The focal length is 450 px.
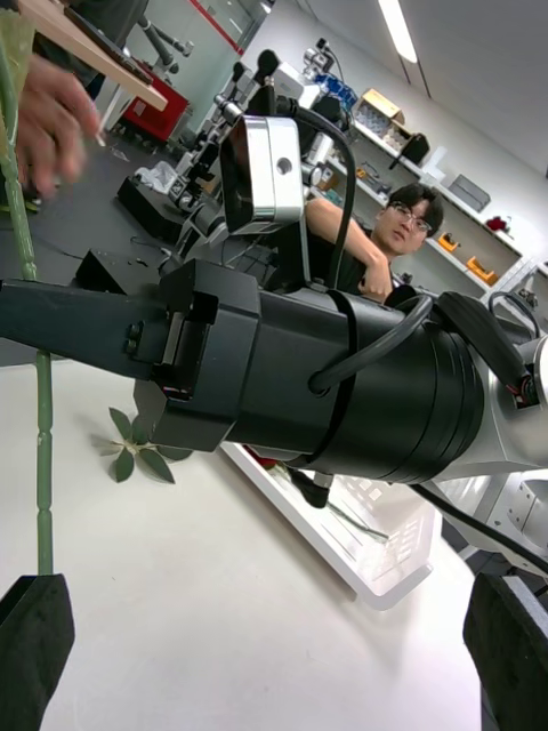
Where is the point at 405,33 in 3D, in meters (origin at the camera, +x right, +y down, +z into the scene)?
(1.423, -3.528, 4.693)

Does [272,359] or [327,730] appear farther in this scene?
[327,730]

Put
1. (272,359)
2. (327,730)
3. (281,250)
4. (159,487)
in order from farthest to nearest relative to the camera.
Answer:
(159,487) > (327,730) > (281,250) > (272,359)

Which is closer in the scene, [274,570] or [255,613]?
[255,613]

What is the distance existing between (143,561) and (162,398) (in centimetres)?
38.1

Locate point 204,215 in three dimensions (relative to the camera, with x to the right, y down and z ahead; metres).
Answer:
(-0.333, -0.753, 2.233)

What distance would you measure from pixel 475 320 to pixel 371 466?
3.25 inches

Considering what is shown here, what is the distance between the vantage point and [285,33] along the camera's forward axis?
5.980 metres

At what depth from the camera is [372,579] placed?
2.100 feet

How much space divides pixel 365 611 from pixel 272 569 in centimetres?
16.2

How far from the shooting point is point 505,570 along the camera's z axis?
9.572 feet

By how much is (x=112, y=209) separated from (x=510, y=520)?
371.8 centimetres

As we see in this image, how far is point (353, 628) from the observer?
0.574 m

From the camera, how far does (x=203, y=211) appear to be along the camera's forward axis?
87.98 inches

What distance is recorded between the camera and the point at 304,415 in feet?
0.553

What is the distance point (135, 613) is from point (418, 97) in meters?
6.624

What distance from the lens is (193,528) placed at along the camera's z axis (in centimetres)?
53.0

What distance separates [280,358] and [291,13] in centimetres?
748.6

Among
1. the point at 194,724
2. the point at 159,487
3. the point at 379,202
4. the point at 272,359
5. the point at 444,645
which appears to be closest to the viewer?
the point at 272,359

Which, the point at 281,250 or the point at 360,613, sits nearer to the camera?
the point at 281,250

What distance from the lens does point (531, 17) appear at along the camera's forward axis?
3387 mm

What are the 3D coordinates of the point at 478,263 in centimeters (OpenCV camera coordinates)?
(241.7, -119.8, 519.5)

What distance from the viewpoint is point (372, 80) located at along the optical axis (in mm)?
5826
